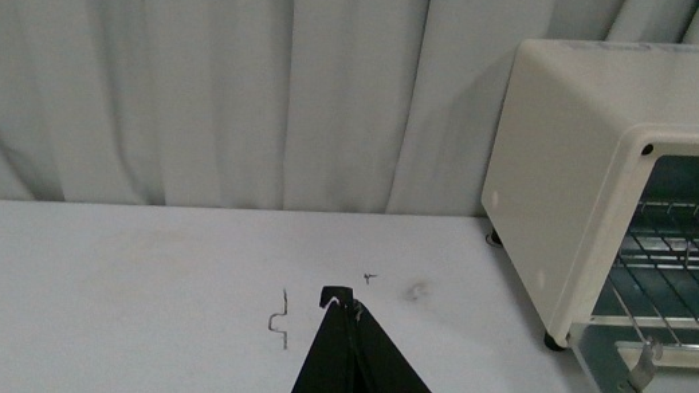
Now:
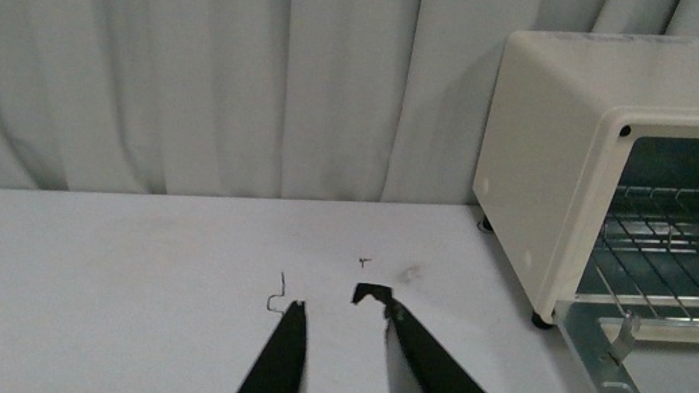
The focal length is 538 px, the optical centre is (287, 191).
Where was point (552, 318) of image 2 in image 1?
[566, 341]
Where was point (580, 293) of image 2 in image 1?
[596, 314]
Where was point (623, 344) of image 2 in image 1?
[643, 372]
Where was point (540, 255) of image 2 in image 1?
[553, 275]
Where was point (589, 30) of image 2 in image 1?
[604, 37]
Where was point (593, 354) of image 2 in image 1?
[611, 382]
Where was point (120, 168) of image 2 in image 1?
[117, 179]
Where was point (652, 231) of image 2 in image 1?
[669, 247]
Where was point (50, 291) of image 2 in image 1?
[43, 309]
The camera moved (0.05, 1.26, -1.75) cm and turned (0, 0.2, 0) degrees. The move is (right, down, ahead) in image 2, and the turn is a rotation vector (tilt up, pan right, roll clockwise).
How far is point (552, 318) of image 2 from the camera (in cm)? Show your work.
Match in image 1: (566, 341)
Lens distortion: small
With the camera's turn undone = (566, 341) rotated by (0, -0.2, 0) degrees = (564, 341)
Disparity in y = 341 - 318 = 23 px
Pixels from centre = 341 - 191 = 150 px
Depth = (focal length · move down - pixels from centre · move ahead) / disparity = (538 · 1.26 - 150 · (-1.75)) / 23 = (677.88 - (-262.5)) / 23 = 940.38 / 23 = 40.9 cm
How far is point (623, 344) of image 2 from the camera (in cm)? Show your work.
Match in image 1: (643, 372)
Lens distortion: small
With the camera's turn undone = (643, 372) rotated by (0, -0.2, 0) degrees = (640, 372)
Disparity in y = 372 - 344 = 28 px
Pixels from centre = 372 - 191 = 181 px
Depth = (focal length · move down - pixels from centre · move ahead) / disparity = (538 · 1.26 - 181 · (-1.75)) / 28 = (677.88 - (-316.75)) / 28 = 994.63 / 28 = 35.5 cm
